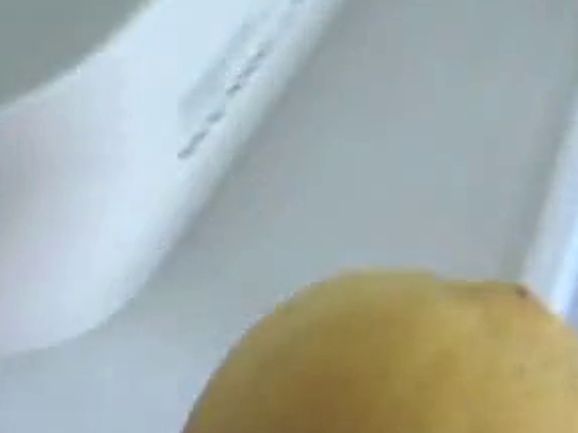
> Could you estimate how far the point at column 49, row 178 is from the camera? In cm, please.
18.3
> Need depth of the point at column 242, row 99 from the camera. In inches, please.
10.3
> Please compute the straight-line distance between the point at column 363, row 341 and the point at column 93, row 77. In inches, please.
3.3
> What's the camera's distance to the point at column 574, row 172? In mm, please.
263
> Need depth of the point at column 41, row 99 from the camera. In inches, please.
6.2
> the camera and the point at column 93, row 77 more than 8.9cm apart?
yes
